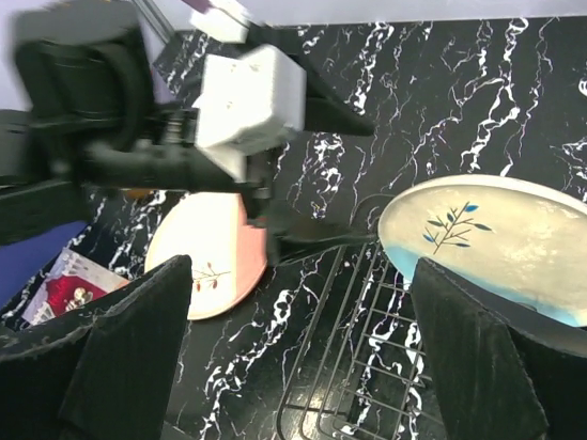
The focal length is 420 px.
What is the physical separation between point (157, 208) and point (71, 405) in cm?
65.8

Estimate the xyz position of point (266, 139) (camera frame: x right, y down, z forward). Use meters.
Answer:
(-0.013, -0.040, 0.208)

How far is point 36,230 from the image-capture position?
0.264 metres

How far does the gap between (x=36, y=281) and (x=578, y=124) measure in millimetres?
854

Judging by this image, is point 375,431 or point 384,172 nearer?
point 375,431

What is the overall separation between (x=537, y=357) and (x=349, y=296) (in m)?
0.448

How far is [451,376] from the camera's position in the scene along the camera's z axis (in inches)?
4.21

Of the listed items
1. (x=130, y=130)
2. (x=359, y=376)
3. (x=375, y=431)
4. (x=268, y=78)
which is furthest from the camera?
(x=359, y=376)

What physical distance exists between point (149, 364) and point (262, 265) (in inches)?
17.92

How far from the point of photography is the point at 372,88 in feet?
2.149

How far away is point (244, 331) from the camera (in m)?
0.539

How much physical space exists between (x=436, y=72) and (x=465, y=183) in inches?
15.26

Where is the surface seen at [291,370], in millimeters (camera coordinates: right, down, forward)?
(-2, 176, 493)

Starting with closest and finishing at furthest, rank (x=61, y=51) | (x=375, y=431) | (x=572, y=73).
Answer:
(x=61, y=51) < (x=375, y=431) < (x=572, y=73)

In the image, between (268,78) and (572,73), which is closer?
(268,78)

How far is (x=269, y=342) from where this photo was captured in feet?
1.704

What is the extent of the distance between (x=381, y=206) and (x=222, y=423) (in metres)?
0.329

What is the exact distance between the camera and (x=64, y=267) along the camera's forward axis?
70.6 cm

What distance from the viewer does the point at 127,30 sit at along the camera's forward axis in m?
0.218

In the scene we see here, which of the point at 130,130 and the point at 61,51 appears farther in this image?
the point at 130,130

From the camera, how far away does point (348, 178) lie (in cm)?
59.1

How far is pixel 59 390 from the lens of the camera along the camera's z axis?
7.1 centimetres

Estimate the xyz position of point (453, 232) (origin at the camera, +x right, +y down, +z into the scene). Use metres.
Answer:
(0.137, 0.010, 0.354)
